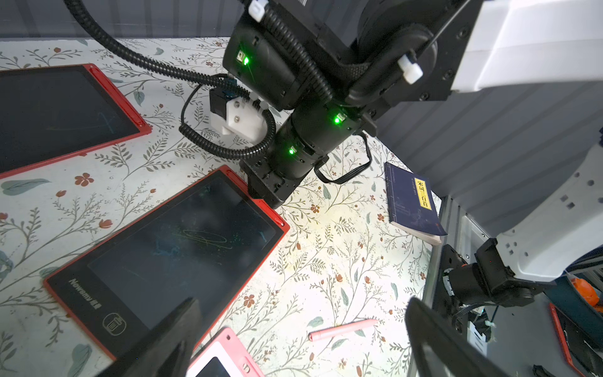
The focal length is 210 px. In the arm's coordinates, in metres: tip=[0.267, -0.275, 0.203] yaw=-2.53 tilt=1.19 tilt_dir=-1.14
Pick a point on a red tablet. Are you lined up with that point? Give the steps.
Red tablet: at (193, 250)
Where the gripper would land if it went straight down: (229, 344)
Error right in the picture ~ -0.063 m
Error up in the picture ~ 0.087 m
Picture right, in the arm's axes = (cos(yaw), sin(yaw)) = (cos(-2.53), sin(-2.53)) = (-0.819, -0.574)
Picture up, in the arm's axes = (-sin(yaw), cos(yaw)) = (0.574, -0.819)
Move = error right * picture right + error up * picture up = -0.063 * (-0.819, -0.574) + 0.087 * (0.574, -0.819) = (0.102, -0.035) m
Goal = tip + move = (0.267, -0.275) + (0.102, -0.035) = (0.369, -0.310) m
Length of the move = sqrt(0.102**2 + (-0.035)**2) = 0.108 m
Lined up (within 0.02 m)? 0.108 >= 0.02, so no
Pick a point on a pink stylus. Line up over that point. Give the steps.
Pink stylus: at (355, 326)
Where the gripper would land if it went straight down: (229, 344)
Error right in the picture ~ 0.170 m
Error up in the picture ~ 0.025 m
Picture right, in the arm's axes = (cos(yaw), sin(yaw)) = (cos(-2.53), sin(-2.53)) = (-0.819, -0.574)
Picture up, in the arm's axes = (-sin(yaw), cos(yaw)) = (0.574, -0.819)
Move = error right * picture right + error up * picture up = 0.170 * (-0.819, -0.574) + 0.025 * (0.574, -0.819) = (-0.125, -0.118) m
Goal = tip + move = (0.267, -0.275) + (-0.125, -0.118) = (0.142, -0.393) m
Length of the move = sqrt((-0.125)**2 + (-0.118)**2) = 0.172 m
Lined up before moving (within 0.02 m)? 0.172 >= 0.02, so no
